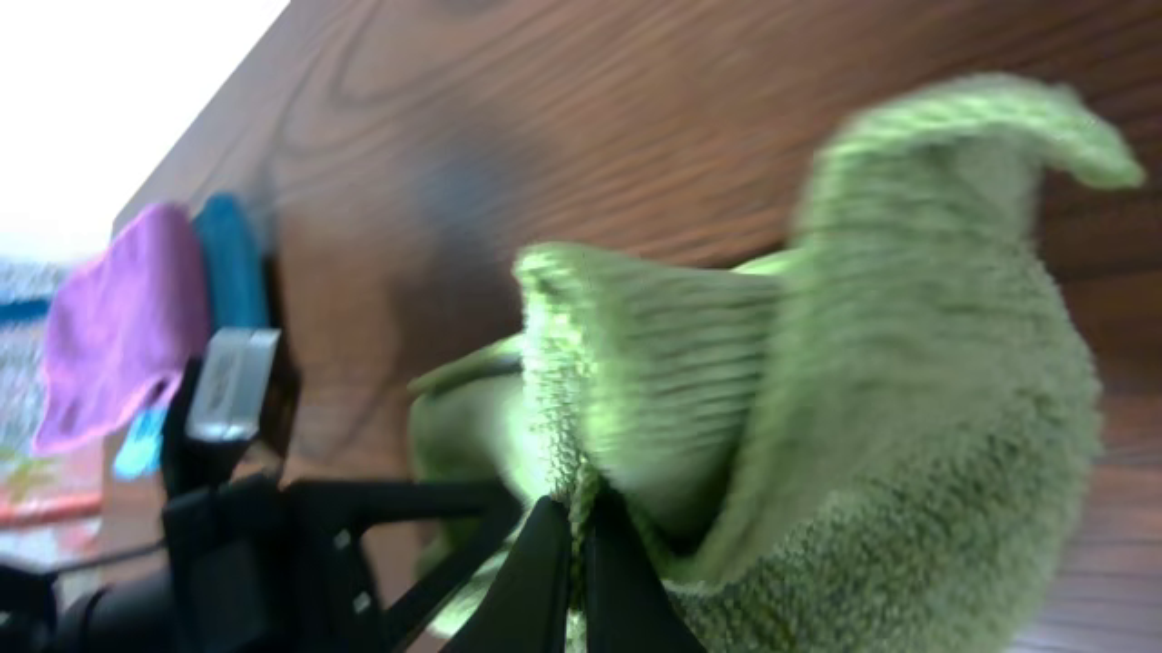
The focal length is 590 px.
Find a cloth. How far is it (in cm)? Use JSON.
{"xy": [128, 334], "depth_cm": 36.4}
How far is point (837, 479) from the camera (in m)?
0.115
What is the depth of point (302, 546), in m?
0.191
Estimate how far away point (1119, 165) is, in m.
0.121
